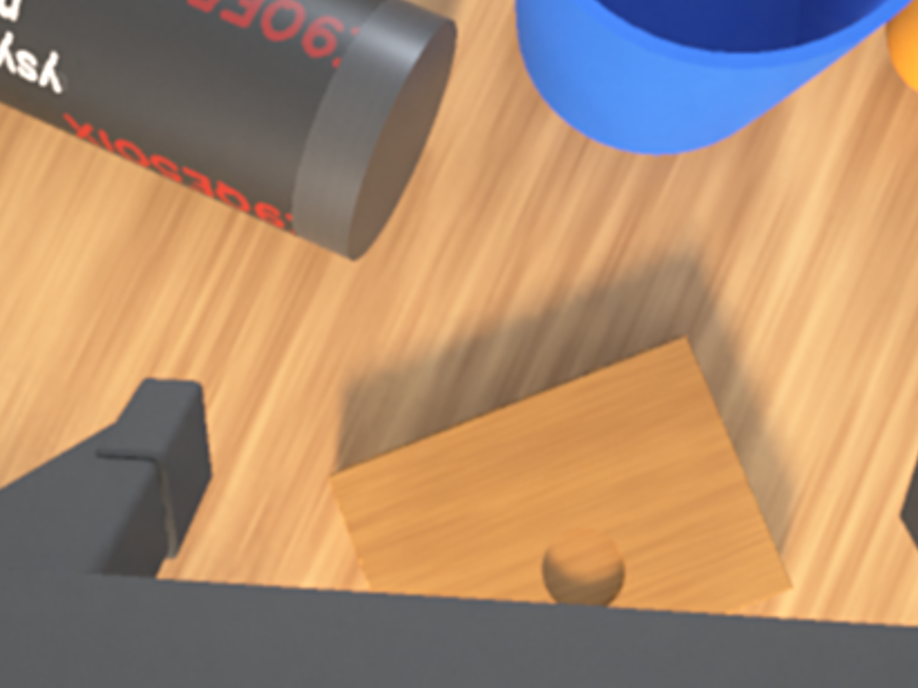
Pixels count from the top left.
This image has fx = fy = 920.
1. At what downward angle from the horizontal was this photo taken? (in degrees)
88°
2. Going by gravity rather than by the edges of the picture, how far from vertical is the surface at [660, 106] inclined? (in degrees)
3°
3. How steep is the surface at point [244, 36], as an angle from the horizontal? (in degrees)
3°
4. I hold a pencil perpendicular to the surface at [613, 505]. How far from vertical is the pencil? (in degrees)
0°
